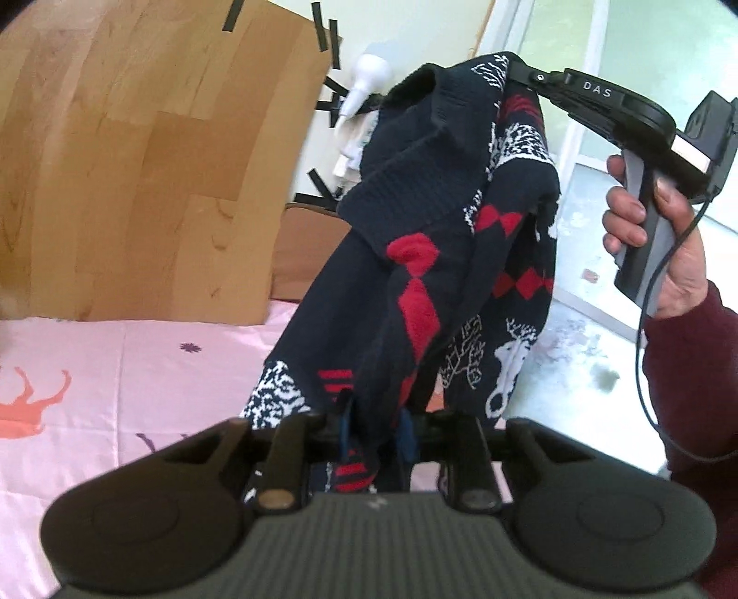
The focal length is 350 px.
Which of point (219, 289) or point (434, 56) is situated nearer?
point (219, 289)

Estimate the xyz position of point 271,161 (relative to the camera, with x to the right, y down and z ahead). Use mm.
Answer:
(-183, -276, 544)

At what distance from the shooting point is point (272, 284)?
654 mm

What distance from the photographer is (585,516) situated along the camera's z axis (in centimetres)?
4.7

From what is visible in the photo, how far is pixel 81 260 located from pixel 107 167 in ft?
0.483

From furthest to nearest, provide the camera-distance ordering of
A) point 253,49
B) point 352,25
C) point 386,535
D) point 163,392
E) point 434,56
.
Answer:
point 434,56 > point 352,25 > point 253,49 > point 163,392 > point 386,535

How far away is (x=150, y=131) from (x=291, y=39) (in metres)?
0.293

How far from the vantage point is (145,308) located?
49.4 centimetres

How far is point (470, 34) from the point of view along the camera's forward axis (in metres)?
0.706

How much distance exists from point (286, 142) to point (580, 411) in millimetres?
710

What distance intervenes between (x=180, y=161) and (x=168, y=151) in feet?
0.091

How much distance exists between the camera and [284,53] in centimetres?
45.8

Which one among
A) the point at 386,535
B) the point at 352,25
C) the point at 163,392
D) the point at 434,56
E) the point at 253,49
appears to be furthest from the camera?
the point at 434,56

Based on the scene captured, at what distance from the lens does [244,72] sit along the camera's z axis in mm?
431

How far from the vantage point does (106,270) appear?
0.421 m

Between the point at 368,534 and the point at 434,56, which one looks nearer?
the point at 368,534

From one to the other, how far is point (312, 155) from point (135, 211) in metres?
0.347

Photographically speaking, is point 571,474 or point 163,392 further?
point 163,392

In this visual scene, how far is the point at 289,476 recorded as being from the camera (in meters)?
0.067

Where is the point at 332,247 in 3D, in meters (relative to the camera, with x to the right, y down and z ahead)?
(-0.090, -0.148, 0.715)

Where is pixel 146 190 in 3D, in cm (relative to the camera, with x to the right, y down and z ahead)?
(-35.3, -19.6, 42.0)

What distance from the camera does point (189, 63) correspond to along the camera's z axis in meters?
0.365

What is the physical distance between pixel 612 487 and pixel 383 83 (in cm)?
76.4
